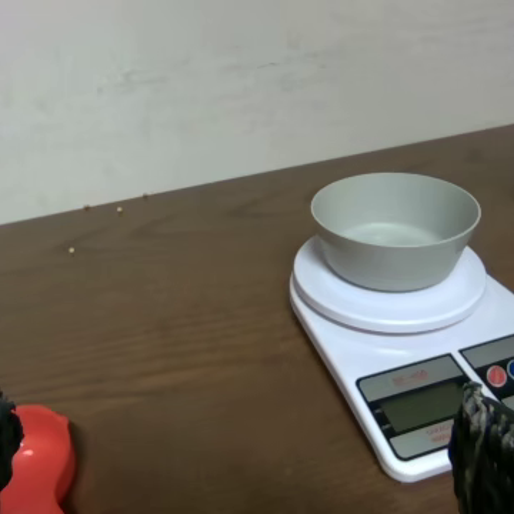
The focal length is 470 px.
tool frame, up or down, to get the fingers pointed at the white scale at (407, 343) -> down
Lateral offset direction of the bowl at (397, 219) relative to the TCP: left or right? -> right
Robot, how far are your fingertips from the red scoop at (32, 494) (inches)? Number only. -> 7.9
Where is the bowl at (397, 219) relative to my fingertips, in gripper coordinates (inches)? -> right 5.3, down 2.8, forward 11.7
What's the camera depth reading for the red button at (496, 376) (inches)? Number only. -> 11.1
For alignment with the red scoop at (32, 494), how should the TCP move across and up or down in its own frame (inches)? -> left 4.2, down 5.7
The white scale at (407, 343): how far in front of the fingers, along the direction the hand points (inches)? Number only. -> 7.1
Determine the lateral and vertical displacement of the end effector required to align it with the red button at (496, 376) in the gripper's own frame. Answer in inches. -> right 6.2, down 4.6
